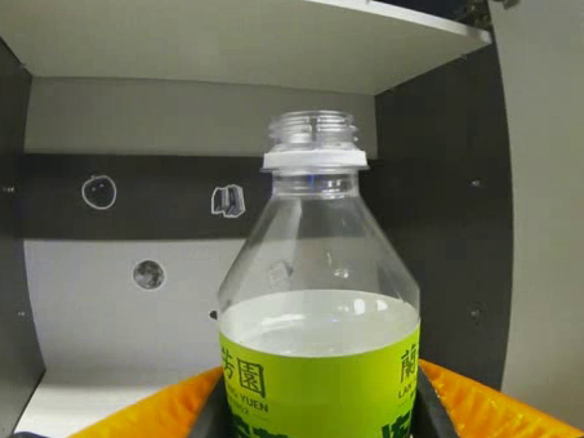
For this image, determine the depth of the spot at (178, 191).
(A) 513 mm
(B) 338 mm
A
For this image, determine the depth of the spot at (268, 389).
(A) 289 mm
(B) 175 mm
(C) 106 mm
C
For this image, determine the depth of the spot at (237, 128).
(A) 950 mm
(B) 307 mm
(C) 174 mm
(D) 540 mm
D
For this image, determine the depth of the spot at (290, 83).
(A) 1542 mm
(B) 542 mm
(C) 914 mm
B
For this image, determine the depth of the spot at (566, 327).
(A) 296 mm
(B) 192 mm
A
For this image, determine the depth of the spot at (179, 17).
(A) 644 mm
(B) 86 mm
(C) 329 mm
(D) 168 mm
C
